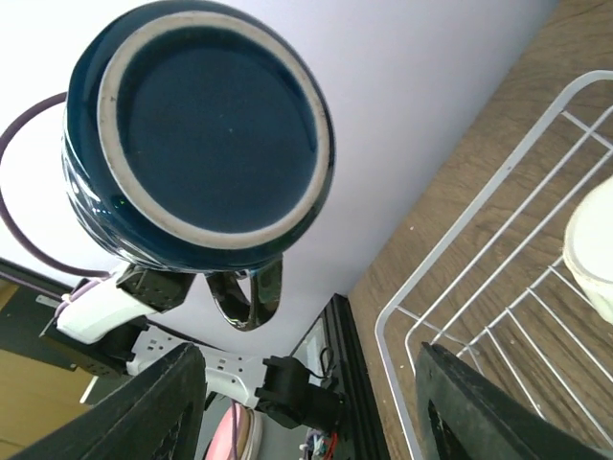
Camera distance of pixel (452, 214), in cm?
59.0
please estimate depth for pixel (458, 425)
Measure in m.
0.070
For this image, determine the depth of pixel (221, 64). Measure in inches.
4.6
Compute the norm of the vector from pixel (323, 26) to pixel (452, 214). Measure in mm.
400
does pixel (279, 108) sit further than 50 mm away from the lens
yes
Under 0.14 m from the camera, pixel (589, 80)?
no
